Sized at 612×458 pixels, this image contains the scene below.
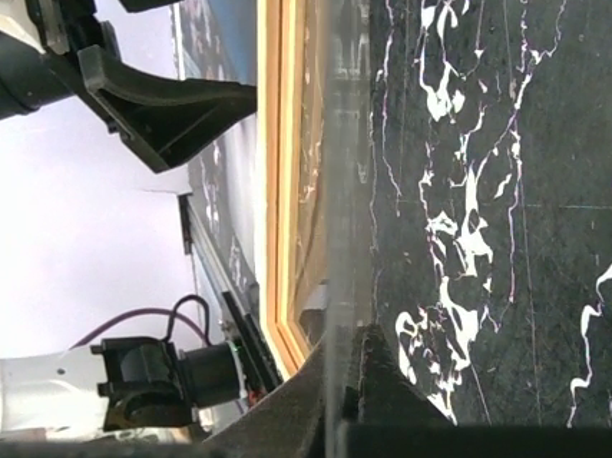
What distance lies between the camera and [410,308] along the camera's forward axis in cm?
27.2

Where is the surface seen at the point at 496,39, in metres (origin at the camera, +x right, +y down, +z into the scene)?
(0.058, -0.057, 0.185)

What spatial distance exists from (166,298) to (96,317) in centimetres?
10.1

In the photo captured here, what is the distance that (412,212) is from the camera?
255mm

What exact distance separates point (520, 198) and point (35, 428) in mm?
516

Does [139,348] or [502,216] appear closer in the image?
[502,216]

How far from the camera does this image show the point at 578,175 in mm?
160

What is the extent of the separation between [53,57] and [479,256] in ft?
0.763

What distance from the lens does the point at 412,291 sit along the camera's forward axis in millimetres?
267

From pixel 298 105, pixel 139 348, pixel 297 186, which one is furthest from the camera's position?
pixel 139 348

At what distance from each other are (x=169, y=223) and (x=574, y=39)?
2.616 ft

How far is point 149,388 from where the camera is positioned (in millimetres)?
591

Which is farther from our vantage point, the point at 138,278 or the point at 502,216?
the point at 138,278

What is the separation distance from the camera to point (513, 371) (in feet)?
0.668

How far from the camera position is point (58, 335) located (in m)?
0.938

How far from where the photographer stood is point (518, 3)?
0.173 m

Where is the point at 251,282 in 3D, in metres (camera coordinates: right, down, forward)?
(-0.047, 0.049, 0.569)
